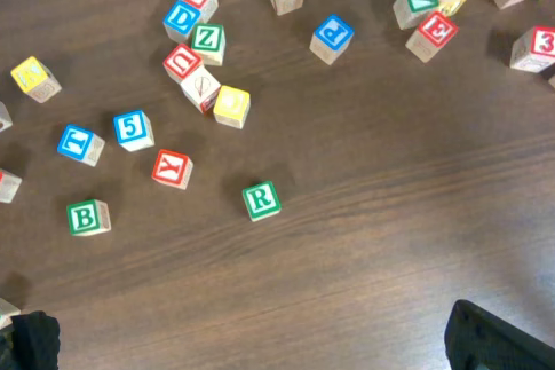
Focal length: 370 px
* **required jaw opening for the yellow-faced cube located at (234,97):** 1.3 in
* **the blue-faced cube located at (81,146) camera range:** 14.7 in
